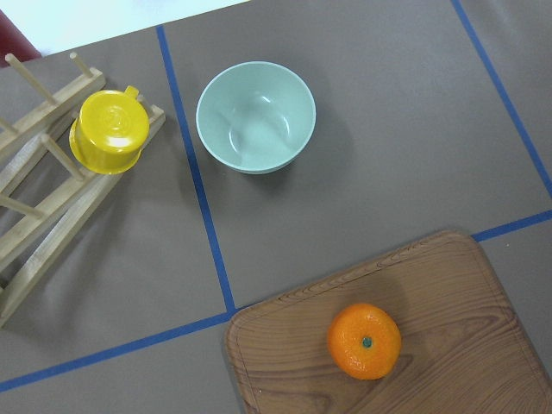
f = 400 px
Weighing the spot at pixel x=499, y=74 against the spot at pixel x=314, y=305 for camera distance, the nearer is the spot at pixel x=314, y=305.
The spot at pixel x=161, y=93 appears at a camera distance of 21 in.
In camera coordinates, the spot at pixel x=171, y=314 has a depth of 18 in.
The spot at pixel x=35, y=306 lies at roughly 18 in from the camera.
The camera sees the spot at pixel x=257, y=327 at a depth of 17 in.
